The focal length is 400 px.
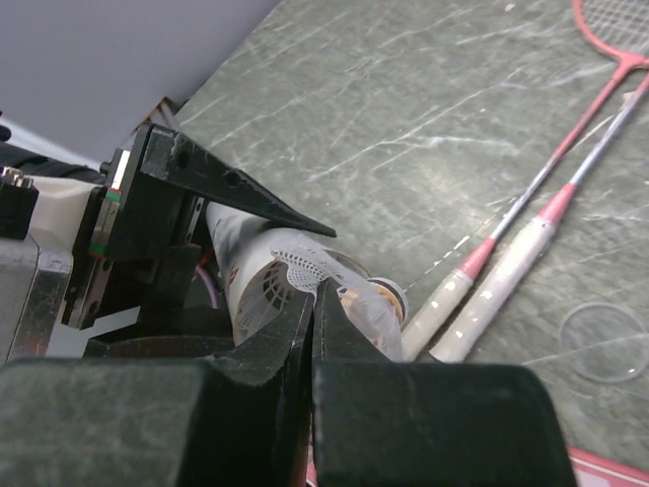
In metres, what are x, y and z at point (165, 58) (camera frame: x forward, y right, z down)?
(0.659, -0.277, -0.305)

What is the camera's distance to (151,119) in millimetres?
714

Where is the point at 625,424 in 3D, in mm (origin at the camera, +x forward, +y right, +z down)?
(319, 237, 148)

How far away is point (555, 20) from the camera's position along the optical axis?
433 mm

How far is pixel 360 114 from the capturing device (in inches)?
20.35

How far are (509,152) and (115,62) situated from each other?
600mm

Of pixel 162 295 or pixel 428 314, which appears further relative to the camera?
pixel 428 314

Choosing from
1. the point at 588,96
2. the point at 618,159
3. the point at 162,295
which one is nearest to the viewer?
the point at 162,295

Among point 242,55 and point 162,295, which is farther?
point 242,55

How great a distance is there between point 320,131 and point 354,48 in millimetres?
129

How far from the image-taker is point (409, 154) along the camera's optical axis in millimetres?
470

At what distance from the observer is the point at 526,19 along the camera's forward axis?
17.66 inches

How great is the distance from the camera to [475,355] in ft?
1.253

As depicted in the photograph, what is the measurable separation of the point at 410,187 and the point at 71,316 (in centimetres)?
36.6

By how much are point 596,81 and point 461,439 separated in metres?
0.483

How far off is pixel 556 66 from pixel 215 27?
0.525 meters

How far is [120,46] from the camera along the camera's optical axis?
60.9 cm

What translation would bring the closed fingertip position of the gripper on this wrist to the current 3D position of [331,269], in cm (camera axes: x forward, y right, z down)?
(2.4, 0.5, -0.6)

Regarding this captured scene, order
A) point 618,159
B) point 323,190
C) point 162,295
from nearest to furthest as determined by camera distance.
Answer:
point 162,295 < point 618,159 < point 323,190

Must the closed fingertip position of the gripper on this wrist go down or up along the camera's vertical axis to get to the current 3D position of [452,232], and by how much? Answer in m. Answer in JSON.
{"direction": "up", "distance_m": 0.027}

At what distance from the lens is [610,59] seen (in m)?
0.397

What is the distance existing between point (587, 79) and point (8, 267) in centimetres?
48.9

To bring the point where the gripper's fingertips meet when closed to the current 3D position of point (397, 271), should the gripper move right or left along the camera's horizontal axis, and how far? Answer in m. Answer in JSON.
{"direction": "right", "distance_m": 0.077}

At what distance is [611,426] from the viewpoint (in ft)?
1.058

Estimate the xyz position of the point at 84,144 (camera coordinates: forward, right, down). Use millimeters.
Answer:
(695, -436, -170)

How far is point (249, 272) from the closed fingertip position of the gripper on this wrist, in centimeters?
4.7

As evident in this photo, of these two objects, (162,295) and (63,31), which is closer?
(162,295)
